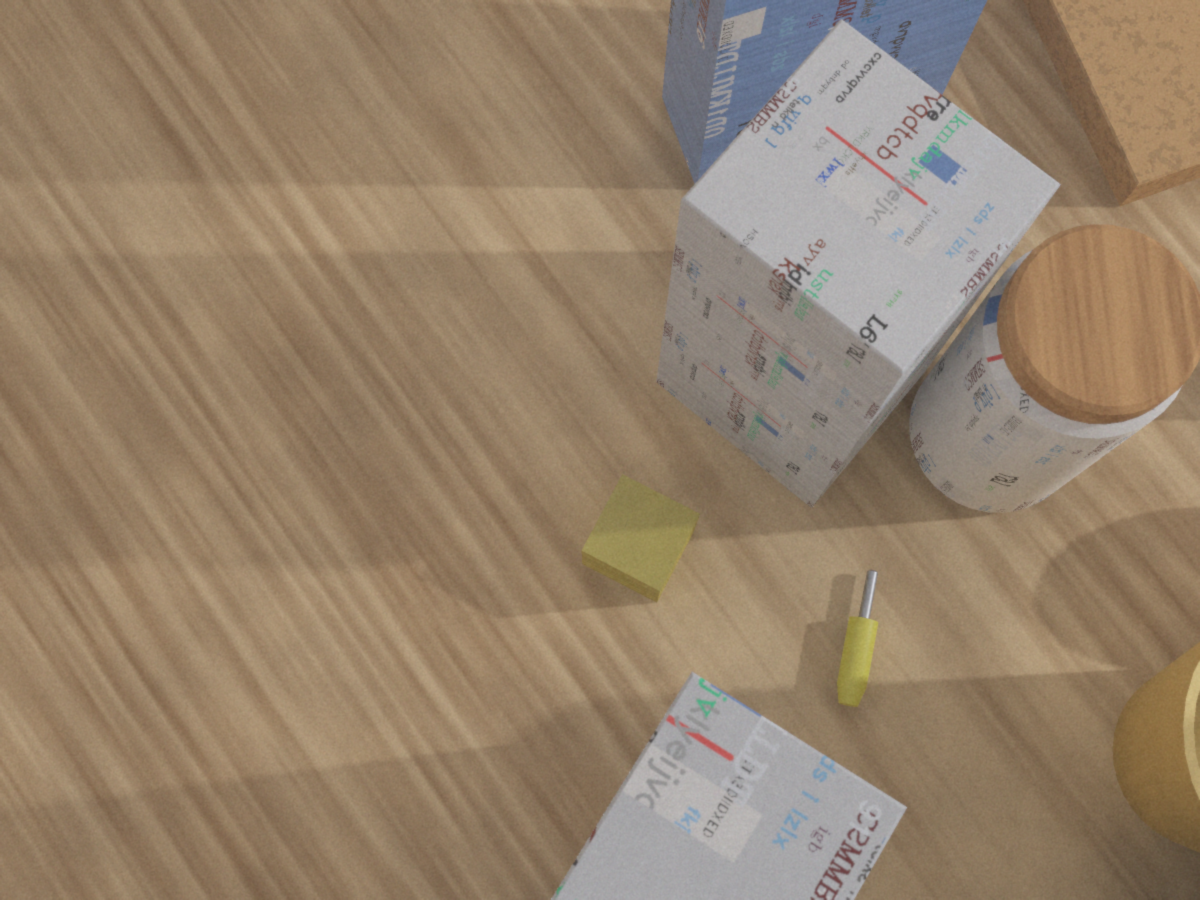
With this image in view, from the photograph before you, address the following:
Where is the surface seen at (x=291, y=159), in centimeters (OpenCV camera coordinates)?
(-11.7, -11.0, 62.6)

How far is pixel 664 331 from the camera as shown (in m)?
0.542

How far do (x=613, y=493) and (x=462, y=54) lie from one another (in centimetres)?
19.0

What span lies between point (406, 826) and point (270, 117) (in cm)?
27.1

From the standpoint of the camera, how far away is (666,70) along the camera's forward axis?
1.984 feet

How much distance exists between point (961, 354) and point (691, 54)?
0.451 ft

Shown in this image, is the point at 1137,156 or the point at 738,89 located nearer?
the point at 738,89

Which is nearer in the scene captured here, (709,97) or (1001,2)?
(709,97)

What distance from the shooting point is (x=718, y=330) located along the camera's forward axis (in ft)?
1.638

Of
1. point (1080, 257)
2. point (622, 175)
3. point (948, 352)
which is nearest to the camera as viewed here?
point (1080, 257)

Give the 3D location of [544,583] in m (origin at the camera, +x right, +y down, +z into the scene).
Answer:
(-0.020, 0.048, 0.590)

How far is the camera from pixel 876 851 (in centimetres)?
36.9

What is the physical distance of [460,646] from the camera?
0.585 meters

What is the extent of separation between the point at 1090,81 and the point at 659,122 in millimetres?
160

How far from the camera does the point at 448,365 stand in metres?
0.608

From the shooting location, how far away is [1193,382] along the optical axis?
0.607 m

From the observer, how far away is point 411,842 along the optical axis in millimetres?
570
